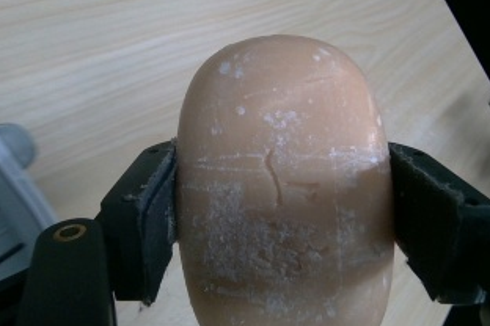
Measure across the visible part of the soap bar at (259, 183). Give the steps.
Real span ≈ 5.3 cm
Edges: (176, 183), (390, 183)
Apparent span = 390 − 176 = 214 px
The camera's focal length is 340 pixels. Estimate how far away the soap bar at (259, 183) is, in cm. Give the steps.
Distance = focal length × real span ÷ apparent span = 340 × 5.3 ÷ 214 = 8.4 cm
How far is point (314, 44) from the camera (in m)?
0.090
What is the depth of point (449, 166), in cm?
36.8
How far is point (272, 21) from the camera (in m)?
0.284
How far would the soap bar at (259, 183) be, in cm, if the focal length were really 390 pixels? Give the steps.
Distance = focal length × real span ÷ apparent span = 390 × 5.3 ÷ 214 = 9.7 cm
